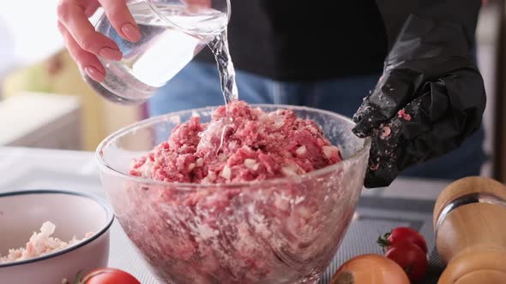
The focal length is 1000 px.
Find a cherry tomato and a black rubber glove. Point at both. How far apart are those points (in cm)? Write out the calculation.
Cherry tomato: pixel (402, 238), depth ≈ 79.1 cm
Black rubber glove: pixel (421, 98), depth ≈ 78.7 cm
Offset across the image ≈ 11.1 cm
Depth offset = 79.1 - 78.7 = 0.4 cm
Straight-line distance = √(offset across the image² + depth offset²) = √(11.1² + 0.4²) = 11.1 cm
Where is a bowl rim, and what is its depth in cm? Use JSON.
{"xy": [224, 186], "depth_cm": 67.8}
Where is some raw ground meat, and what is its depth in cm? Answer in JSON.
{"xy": [238, 149], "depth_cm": 72.2}
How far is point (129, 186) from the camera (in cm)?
71.1
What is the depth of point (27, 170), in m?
1.042
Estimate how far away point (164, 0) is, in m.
0.810
